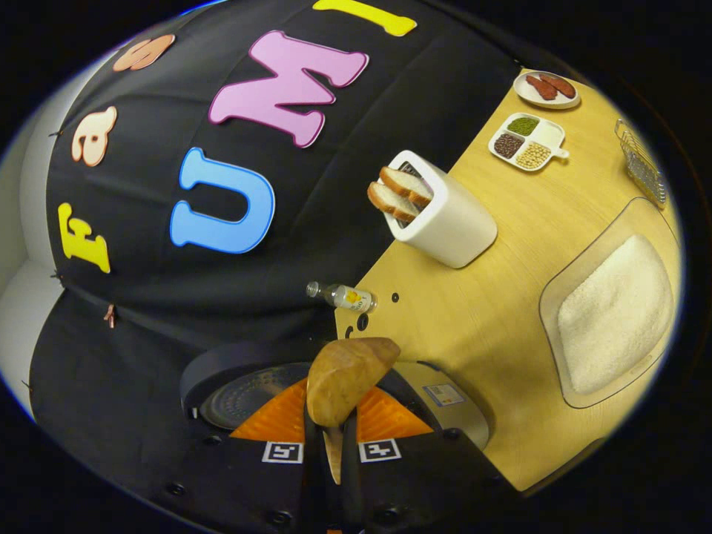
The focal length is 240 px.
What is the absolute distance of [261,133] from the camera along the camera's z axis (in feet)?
1.497

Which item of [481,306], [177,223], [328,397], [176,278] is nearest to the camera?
[328,397]

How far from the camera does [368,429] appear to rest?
0.076 metres

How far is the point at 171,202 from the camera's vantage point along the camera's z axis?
509 mm

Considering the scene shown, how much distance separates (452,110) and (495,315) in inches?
23.57

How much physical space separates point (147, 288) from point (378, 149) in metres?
0.889

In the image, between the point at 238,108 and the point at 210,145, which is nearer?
the point at 238,108

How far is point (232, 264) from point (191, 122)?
1.669ft

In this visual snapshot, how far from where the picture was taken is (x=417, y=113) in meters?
0.486

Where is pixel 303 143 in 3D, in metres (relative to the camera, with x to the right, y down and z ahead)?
(-0.116, -0.340, 0.495)

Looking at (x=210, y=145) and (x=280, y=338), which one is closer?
(x=210, y=145)

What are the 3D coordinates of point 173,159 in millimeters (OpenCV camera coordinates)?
(-481, -343, 438)

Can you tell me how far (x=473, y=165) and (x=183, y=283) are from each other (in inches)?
36.43

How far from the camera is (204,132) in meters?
0.412

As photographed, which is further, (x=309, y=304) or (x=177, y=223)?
(x=309, y=304)

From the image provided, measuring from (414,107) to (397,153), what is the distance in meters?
0.161

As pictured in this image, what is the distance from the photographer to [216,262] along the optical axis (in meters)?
0.656

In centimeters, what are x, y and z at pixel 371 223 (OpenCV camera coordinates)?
(5.0, -14.8, 70.9)

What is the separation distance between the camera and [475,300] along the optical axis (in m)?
0.387

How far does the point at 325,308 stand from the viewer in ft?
2.779

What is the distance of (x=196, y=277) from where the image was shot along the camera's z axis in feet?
2.145

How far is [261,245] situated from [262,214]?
0.112 meters

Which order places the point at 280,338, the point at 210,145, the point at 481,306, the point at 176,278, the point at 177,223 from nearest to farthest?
the point at 481,306 → the point at 210,145 → the point at 177,223 → the point at 176,278 → the point at 280,338
